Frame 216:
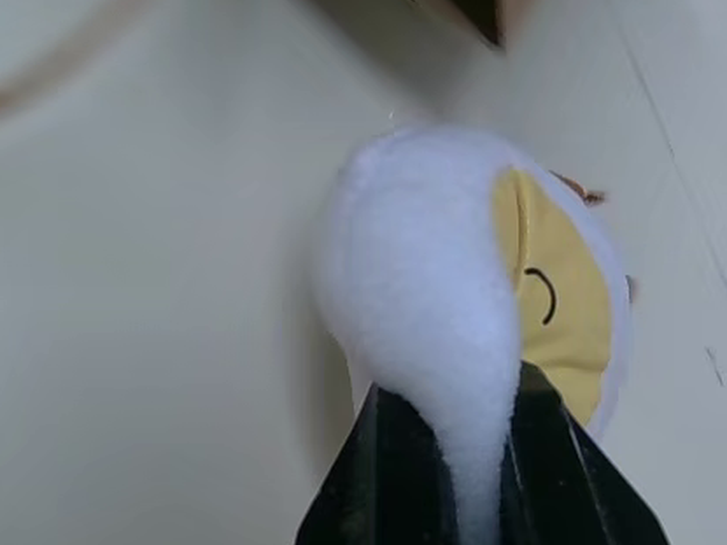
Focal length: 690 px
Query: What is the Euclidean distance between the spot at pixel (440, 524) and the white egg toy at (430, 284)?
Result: 0.027 meters
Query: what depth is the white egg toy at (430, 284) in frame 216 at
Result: 0.078 meters
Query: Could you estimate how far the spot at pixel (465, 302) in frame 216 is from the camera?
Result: 0.076 meters
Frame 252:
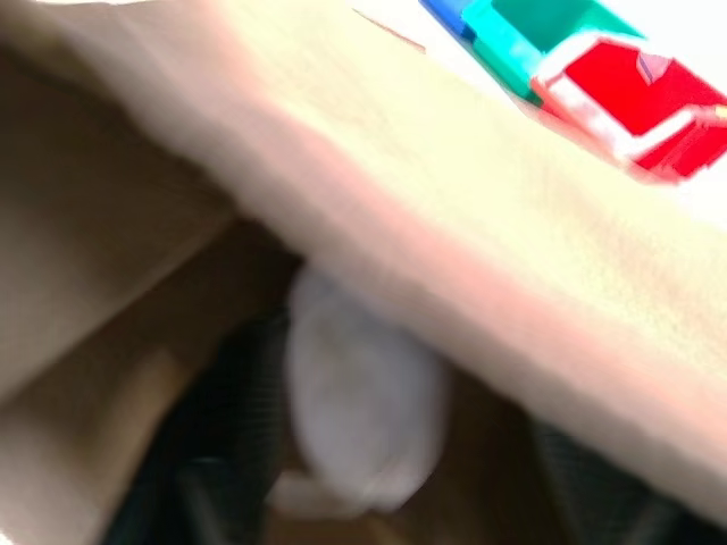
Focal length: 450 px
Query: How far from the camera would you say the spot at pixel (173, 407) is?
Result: 0.068 meters
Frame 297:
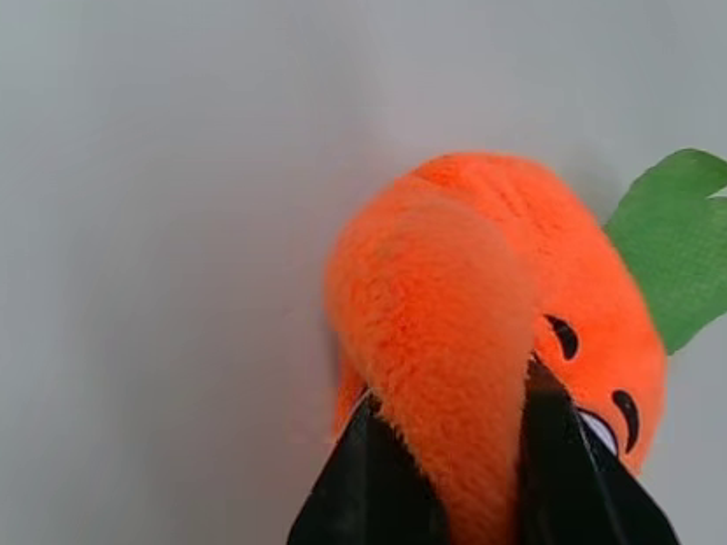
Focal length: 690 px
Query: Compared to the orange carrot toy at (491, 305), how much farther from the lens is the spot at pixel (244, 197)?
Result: 0.044 meters
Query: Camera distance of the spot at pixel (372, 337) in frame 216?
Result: 0.078 meters
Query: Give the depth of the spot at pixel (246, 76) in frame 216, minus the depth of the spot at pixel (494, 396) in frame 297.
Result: 0.080 meters
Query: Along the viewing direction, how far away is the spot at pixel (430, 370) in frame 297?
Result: 0.071 meters
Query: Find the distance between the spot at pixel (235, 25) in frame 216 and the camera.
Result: 0.151 meters
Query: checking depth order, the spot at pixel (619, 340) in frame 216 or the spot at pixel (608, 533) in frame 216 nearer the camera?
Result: The spot at pixel (608, 533) in frame 216
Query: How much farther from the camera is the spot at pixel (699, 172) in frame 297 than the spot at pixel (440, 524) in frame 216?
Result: 0.077 meters
